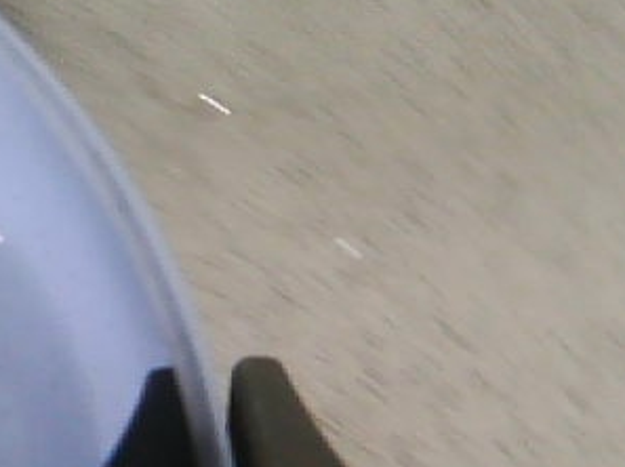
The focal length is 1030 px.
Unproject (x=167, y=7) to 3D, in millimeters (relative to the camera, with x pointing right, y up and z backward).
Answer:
(-50, 78, -348)

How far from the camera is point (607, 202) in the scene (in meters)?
0.329

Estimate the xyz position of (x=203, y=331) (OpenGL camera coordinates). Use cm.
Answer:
(-3.4, -3.1, -32.2)

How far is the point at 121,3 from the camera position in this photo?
1.144 ft

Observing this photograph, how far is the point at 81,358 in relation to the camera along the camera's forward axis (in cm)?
16.1

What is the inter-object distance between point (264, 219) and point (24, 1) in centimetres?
11.7

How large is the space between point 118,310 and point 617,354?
19.9cm

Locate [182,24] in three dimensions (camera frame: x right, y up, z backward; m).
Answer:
(-0.044, 0.072, -0.346)

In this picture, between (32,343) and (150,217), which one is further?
(150,217)

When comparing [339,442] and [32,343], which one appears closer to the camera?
[32,343]

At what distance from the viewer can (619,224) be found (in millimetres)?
327

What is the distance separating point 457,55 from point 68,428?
219 mm

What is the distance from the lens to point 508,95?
0.337m

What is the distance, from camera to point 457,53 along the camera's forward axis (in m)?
0.341

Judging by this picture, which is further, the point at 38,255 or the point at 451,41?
the point at 451,41

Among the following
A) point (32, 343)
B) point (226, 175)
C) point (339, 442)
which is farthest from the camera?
point (226, 175)

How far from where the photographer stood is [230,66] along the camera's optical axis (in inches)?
13.48

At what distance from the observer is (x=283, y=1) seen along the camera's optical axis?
34.7cm

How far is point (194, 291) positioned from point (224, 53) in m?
0.081

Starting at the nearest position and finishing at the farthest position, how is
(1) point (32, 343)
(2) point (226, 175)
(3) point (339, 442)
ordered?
1. (1) point (32, 343)
2. (3) point (339, 442)
3. (2) point (226, 175)

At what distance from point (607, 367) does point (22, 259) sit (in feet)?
0.678

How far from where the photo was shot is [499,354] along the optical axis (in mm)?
318
